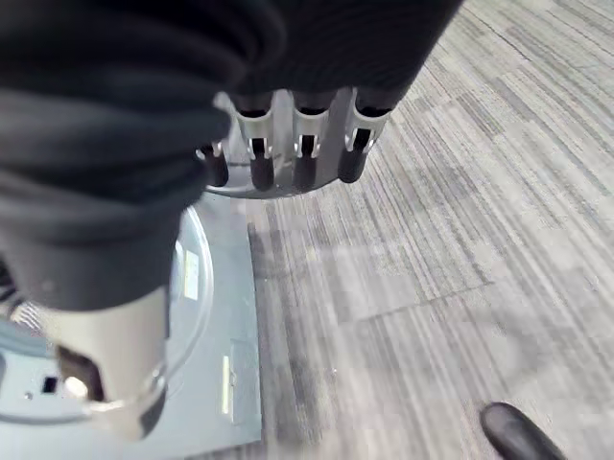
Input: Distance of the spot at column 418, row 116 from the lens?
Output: 72 centimeters
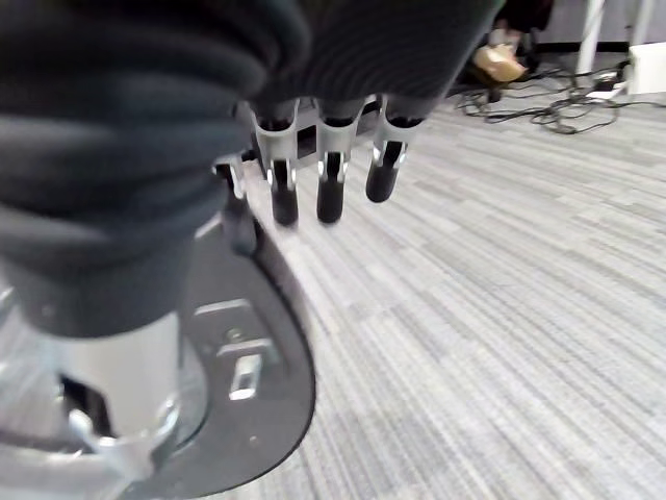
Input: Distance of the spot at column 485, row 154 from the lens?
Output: 129 centimeters
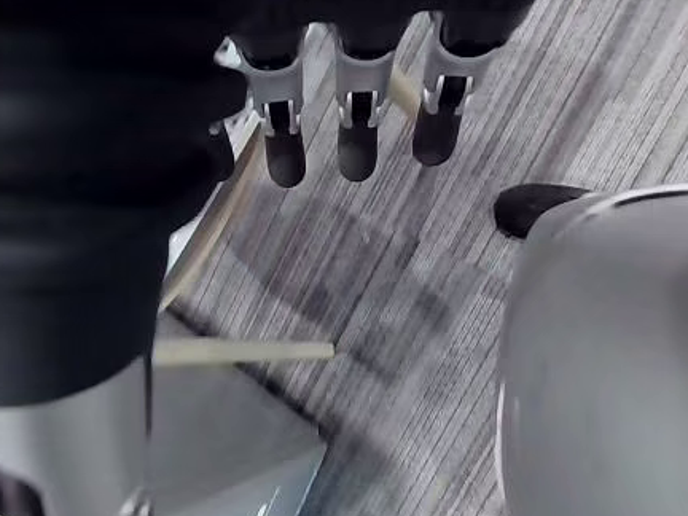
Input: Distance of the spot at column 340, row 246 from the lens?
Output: 65 centimeters
